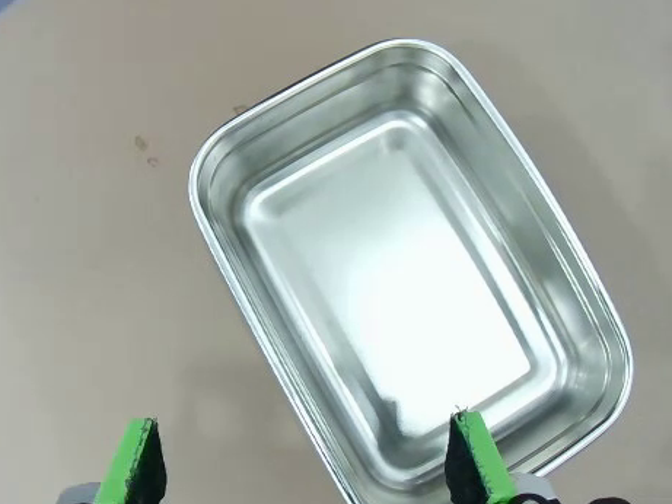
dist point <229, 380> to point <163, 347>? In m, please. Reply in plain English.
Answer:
About 0.038m, straight-line.
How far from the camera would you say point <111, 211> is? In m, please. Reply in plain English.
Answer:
Roughly 0.262m from the viewpoint.
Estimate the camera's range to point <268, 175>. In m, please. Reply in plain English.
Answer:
Its depth is about 0.258m.
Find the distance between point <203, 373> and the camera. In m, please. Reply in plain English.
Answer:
The depth is 0.245m.
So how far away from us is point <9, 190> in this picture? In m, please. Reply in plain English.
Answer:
Around 0.270m.
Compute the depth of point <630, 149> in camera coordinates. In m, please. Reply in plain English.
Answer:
Close to 0.252m.
